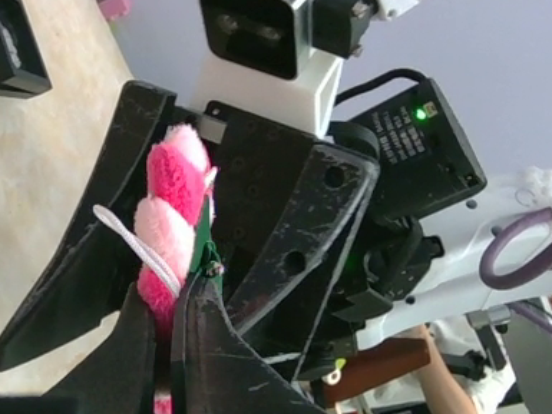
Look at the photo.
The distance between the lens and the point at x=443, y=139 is 29.2 cm.
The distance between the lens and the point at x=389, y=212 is 31.0 cm.
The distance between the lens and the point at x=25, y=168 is 38.1 cm.
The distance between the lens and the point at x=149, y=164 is 13.7 cm.
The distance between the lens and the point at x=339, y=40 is 23.7 cm.
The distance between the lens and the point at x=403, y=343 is 105.9 cm.
